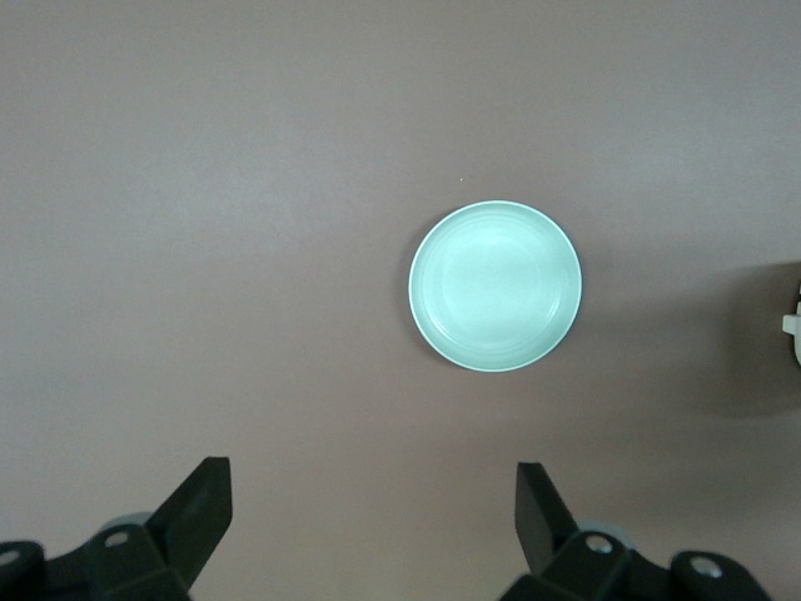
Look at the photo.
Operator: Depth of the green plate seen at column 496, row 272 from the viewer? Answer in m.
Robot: Roughly 0.536 m.
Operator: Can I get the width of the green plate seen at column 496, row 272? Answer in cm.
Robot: Roughly 18.4 cm.
